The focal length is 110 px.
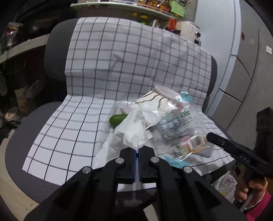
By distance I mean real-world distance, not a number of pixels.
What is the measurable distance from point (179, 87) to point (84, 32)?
18.49 inches

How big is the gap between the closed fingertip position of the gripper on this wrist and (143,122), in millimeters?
26

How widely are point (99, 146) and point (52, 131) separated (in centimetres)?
14.0

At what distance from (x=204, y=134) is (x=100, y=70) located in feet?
1.49

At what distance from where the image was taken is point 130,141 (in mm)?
106

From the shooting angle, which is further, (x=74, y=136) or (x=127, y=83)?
(x=127, y=83)

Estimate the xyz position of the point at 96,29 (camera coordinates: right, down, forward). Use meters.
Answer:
(-0.145, -0.317, 0.275)

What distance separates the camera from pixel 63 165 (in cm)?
15.3

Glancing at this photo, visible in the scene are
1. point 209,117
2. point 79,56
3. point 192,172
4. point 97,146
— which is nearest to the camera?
point 192,172

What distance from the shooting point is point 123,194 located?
0.14m

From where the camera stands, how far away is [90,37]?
282 millimetres

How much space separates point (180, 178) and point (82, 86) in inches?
16.52

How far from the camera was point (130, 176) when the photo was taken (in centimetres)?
6.4

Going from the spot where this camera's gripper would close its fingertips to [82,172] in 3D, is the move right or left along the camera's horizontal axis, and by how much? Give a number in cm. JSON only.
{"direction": "left", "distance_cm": 3.7}

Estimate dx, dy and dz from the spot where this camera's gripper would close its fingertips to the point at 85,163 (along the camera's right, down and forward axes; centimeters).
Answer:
(-9.9, 6.1, 4.3)

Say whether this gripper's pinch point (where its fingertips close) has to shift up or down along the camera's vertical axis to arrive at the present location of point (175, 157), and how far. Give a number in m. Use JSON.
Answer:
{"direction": "down", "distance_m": 0.064}

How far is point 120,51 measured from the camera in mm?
326

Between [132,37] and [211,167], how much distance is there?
1.637 feet

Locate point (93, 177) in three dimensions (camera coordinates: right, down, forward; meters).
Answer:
(-0.031, 0.046, 0.062)

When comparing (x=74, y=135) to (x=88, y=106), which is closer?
(x=74, y=135)

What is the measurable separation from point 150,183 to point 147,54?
0.40 metres

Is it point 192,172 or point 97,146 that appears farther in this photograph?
point 97,146

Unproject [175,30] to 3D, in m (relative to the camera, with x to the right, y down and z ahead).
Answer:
(0.265, -0.564, 0.494)

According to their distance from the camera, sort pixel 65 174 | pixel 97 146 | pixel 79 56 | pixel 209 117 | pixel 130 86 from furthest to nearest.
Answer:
pixel 209 117 → pixel 130 86 → pixel 79 56 → pixel 97 146 → pixel 65 174

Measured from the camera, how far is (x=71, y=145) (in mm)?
200

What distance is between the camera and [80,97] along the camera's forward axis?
387 mm

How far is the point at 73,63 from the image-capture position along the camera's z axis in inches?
11.77
